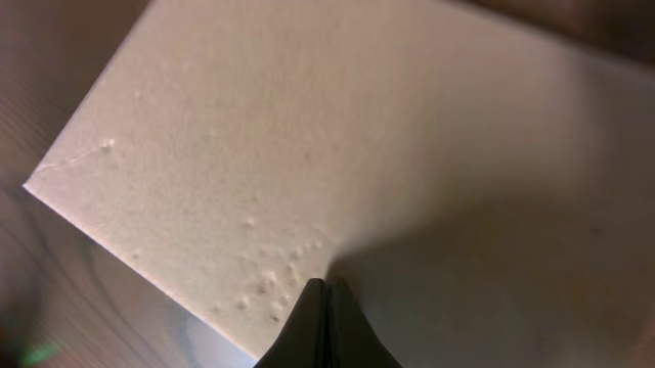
<question>depth from camera for point (135,184)
(Unit: centimetres) Round it.</question>
<answer>12</answer>
<question>depth from camera for point (461,303)
(Unit: centimetres) Round it.</question>
<answer>9</answer>
<question>depth from camera for point (524,51)
(Unit: centimetres) Round it.</question>
<answer>10</answer>
<question>depth from camera for point (424,262)
(Unit: centimetres) Round it.</question>
<answer>10</answer>
<question>depth from camera for point (175,318)
(Unit: centimetres) Round it.</question>
<answer>26</answer>
